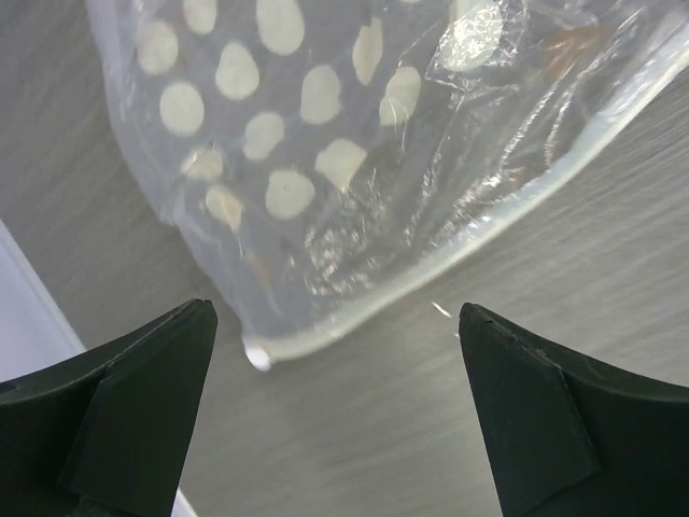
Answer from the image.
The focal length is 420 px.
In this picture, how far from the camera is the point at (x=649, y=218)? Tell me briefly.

The point at (x=649, y=218) sits about 19.5cm away.

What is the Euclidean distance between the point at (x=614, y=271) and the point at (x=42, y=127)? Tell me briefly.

I get 35.7cm.

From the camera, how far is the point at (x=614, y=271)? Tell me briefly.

Roughly 20.4cm.

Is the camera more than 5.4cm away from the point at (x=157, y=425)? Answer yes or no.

Yes.

